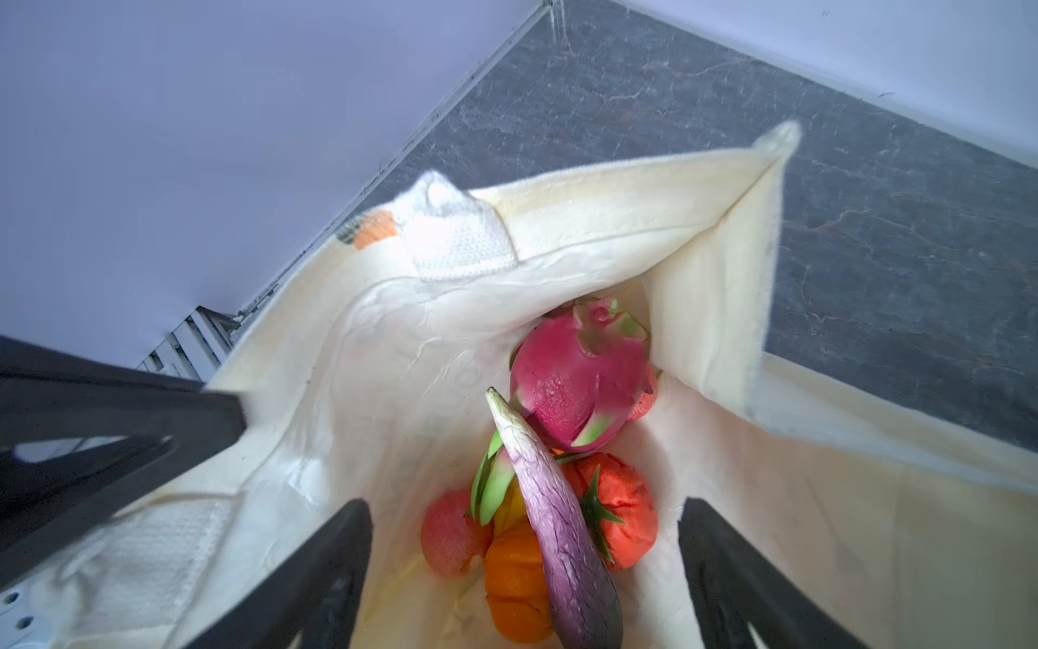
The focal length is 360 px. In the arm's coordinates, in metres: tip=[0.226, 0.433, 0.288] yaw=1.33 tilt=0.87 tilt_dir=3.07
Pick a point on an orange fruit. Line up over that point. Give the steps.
Orange fruit: pixel (517, 584)
Going straight down, the gripper lands at: (564, 492)
Offset right in the image ≈ -0.037 m
Offset up in the image ≈ -0.053 m
Image right, in the arm's axes = (cos(yaw), sin(yaw)) = (cos(1.33), sin(1.33)) = (0.238, 0.971)
Image up, in the arm's axes = (-sin(yaw), cos(yaw)) = (-0.971, 0.238)
Move = offset right × image right + offset up × image up = -0.037 × (0.238, 0.971) + (-0.053) × (-0.971, 0.238) = (0.043, -0.049) m
Goal = tip + move = (0.226, 0.433) + (0.043, -0.049) = (0.269, 0.384) m
Length of the move = √(0.043² + (-0.049)²) = 0.065 m
Lined up already (within 0.02 m)? 0.065 ≥ 0.02, so no
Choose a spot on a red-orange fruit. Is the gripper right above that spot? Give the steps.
Red-orange fruit: pixel (624, 505)
Going straight down, the gripper lands at: (564, 492)
Offset right in the image ≈ 0.036 m
Offset up in the image ≈ -0.009 m
Image right, in the arm's axes = (cos(yaw), sin(yaw)) = (cos(1.33), sin(1.33)) = (0.238, 0.971)
Image up, in the arm's axes = (-sin(yaw), cos(yaw)) = (-0.971, 0.238)
Move = offset right × image right + offset up × image up = 0.036 × (0.238, 0.971) + (-0.009) × (-0.971, 0.238) = (0.017, 0.033) m
Goal = tip + move = (0.226, 0.433) + (0.017, 0.033) = (0.243, 0.466) m
Length of the move = √(0.017² + 0.033²) = 0.037 m
Lined up (within 0.02 m)? 0.037 ≥ 0.02, so no
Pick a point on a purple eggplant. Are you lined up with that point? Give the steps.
Purple eggplant: pixel (561, 534)
Going straight down, the gripper lands at: (564, 492)
Offset right in the image ≈ -0.003 m
Offset up in the image ≈ -0.020 m
Image right, in the arm's axes = (cos(yaw), sin(yaw)) = (cos(1.33), sin(1.33)) = (0.238, 0.971)
Image up, in the arm's axes = (-sin(yaw), cos(yaw)) = (-0.971, 0.238)
Move = offset right × image right + offset up × image up = -0.003 × (0.238, 0.971) + (-0.020) × (-0.971, 0.238) = (0.019, -0.008) m
Goal = tip + move = (0.226, 0.433) + (0.019, -0.008) = (0.245, 0.425) m
Length of the move = √(0.019² + (-0.008)²) = 0.021 m
Lined up (within 0.02 m)? 0.021 ≥ 0.02, so no
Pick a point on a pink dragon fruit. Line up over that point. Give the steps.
Pink dragon fruit: pixel (578, 383)
Going straight down, the gripper lands at: (564, 492)
Offset right in the image ≈ 0.012 m
Offset up in the image ≈ 0.059 m
Image right, in the arm's axes = (cos(yaw), sin(yaw)) = (cos(1.33), sin(1.33)) = (0.238, 0.971)
Image up, in the arm's axes = (-sin(yaw), cos(yaw)) = (-0.971, 0.238)
Move = offset right × image right + offset up × image up = 0.012 × (0.238, 0.971) + 0.059 × (-0.971, 0.238) = (-0.054, 0.026) m
Goal = tip + move = (0.226, 0.433) + (-0.054, 0.026) = (0.172, 0.459) m
Length of the move = √((-0.054)² + 0.026²) = 0.060 m
Lined up already (within 0.02 m)? 0.060 ≥ 0.02, so no
